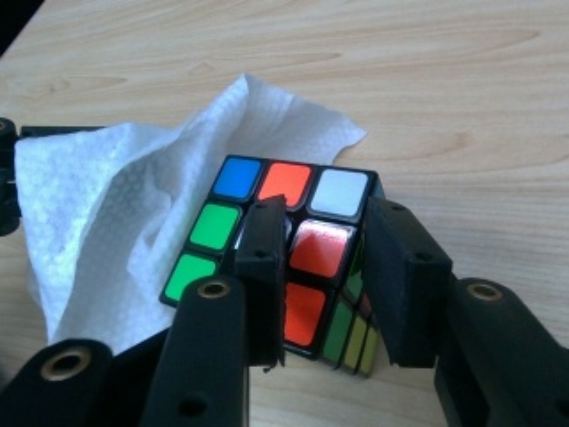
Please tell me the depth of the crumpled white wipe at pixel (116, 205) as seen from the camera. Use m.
about 0.116 meters
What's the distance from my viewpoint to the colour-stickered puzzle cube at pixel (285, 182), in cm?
about 10.6 centimeters
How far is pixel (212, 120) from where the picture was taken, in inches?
about 5.2 inches
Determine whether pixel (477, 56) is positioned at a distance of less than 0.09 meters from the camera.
no
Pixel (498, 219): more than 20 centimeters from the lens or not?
no
